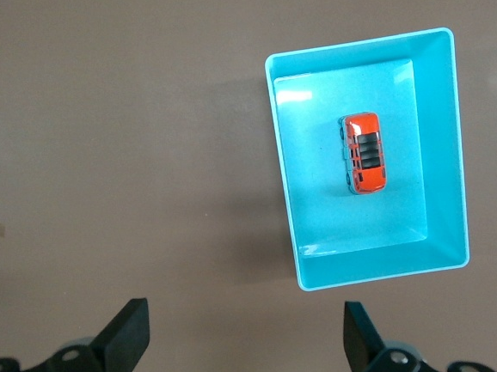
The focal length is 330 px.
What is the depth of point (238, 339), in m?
0.58
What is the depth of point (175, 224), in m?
0.55
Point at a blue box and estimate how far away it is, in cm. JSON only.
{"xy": [403, 229], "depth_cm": 55.8}
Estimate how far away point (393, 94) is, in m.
0.53
